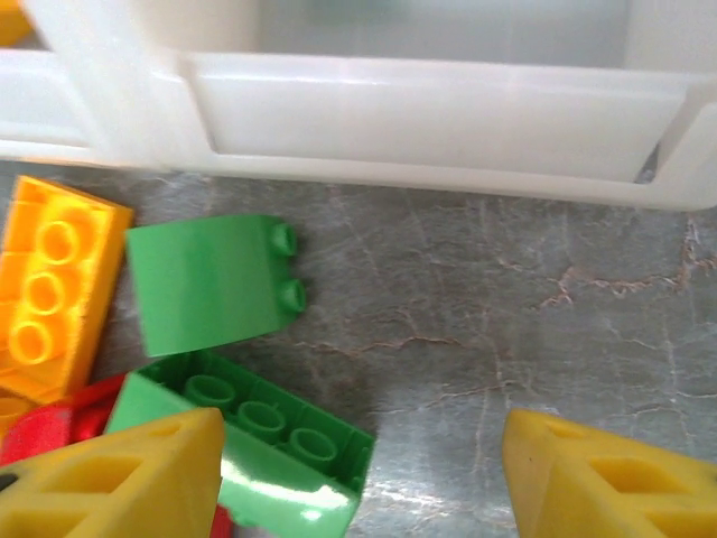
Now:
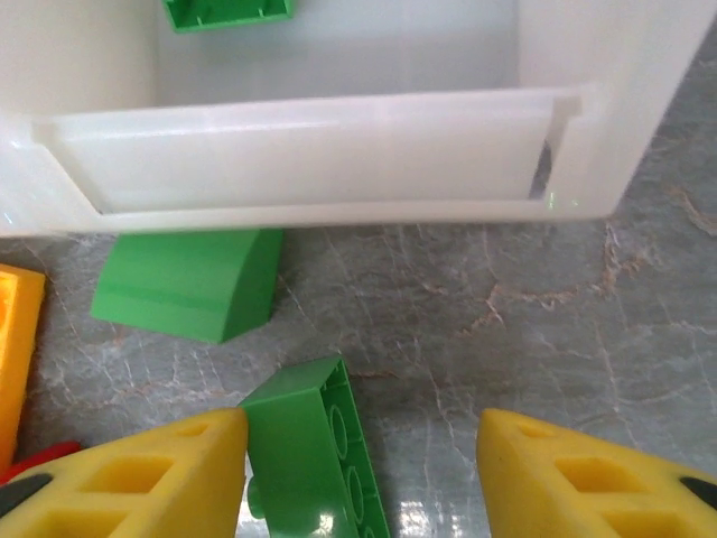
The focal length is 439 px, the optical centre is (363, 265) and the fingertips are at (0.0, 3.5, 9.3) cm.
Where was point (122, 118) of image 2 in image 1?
[261, 61]
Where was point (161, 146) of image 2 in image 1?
[291, 92]
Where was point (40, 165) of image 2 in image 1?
[174, 98]
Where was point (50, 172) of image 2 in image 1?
[182, 105]
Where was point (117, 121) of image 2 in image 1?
[255, 63]
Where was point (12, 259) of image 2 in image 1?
[102, 193]
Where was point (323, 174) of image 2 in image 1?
[440, 137]
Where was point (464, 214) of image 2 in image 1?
[564, 191]
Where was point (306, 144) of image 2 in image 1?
[431, 105]
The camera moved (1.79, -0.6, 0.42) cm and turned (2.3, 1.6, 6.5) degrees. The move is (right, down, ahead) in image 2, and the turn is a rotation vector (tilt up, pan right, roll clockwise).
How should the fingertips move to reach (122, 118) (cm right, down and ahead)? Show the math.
Match in image 1: (261, 61)
Lens distortion: small
Corrected for the turn = (261, 61) rotated by (-2.3, -1.6, -6.5) degrees = (229, 94)
Parallax in x = 229 - 122 = 107 px
Pixels from centre = 229 - 363 = -134 px
Depth = (focal length * move right - pixels from centre * move ahead) / parallax = (439 * 1.79 - (-134) * 0.42) / 107 = (785.81 - (-56.28)) / 107 = 842.09 / 107 = 7.9 cm
Right of the camera = (x - centre x) * depth / focal length = (122 - 363) * 7.9 / 439 = -4.3 cm
Down from the camera = (y - centre y) * depth / focal length = (118 - 265) * 7.9 / 439 = -2.6 cm
Offset = (right, down, depth) - fingertips = (-4.3, -2.6, 7.9) - (0.0, 3.5, 9.3) = (-4.3, -6.1, -1.4) cm
Between the fingers? no
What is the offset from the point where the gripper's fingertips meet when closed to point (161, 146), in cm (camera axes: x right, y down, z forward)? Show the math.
Match in image 1: (291, 92)
Lens distortion: small
Corrected for the turn = (291, 92) rotated by (-2.3, -1.6, -6.5) degrees = (262, 121)
Parallax in x = 262 - 161 = 101 px
Pixels from centre = 262 - 363 = -101 px
Depth = (focal length * move right - pixels from centre * move ahead) / parallax = (439 * 1.79 - (-101) * 0.42) / 101 = (785.81 - (-42.42)) / 101 = 828.23 / 101 = 8.2 cm
Right of the camera = (x - centre x) * depth / focal length = (161 - 363) * 8.2 / 439 = -3.8 cm
Down from the camera = (y - centre y) * depth / focal length = (146 - 265) * 8.2 / 439 = -2.2 cm
Offset = (right, down, depth) - fingertips = (-3.8, -2.2, 8.2) - (0.0, 3.5, 9.3) = (-3.8, -5.7, -1.1) cm
Between the fingers? no
